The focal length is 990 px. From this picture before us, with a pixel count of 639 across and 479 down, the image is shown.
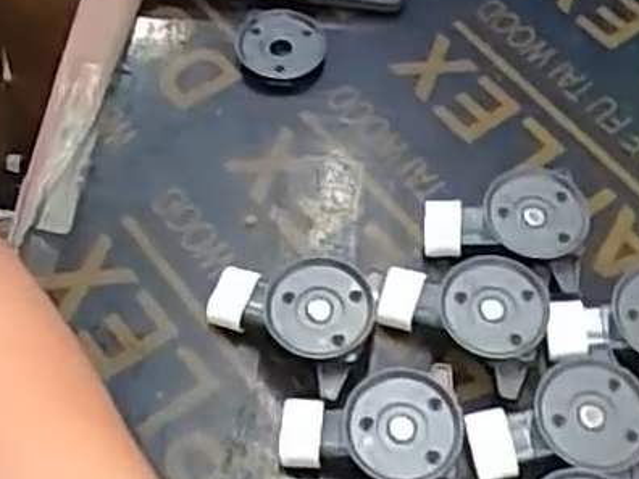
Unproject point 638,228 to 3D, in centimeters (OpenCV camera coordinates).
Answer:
(14.4, -0.5, 44.8)

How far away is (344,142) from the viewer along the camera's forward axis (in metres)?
0.46

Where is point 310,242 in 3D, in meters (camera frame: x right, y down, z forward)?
(-0.004, 0.001, 0.433)

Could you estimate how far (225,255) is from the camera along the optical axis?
430 millimetres

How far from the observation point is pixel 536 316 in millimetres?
397

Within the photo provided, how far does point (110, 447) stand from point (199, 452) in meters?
0.08

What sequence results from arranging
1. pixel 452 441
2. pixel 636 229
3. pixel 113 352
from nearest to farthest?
pixel 452 441 < pixel 113 352 < pixel 636 229

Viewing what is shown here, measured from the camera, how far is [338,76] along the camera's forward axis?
0.47 metres

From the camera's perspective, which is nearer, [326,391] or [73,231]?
[326,391]

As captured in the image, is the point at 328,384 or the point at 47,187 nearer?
the point at 328,384

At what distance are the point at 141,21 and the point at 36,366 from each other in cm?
21.7

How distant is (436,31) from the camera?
0.49m

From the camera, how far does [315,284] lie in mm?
396

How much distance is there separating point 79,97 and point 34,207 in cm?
5.7

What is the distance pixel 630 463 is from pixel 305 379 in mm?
127

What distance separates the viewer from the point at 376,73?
478 mm

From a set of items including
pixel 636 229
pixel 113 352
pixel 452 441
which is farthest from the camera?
pixel 636 229

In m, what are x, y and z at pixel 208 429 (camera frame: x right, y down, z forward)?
(-0.043, 0.074, 0.393)

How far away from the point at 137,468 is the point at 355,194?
0.17 meters

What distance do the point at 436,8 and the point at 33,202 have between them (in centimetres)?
22.4

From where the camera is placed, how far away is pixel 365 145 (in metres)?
0.46

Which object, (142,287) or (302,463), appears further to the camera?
(142,287)

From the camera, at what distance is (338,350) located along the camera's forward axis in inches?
15.09
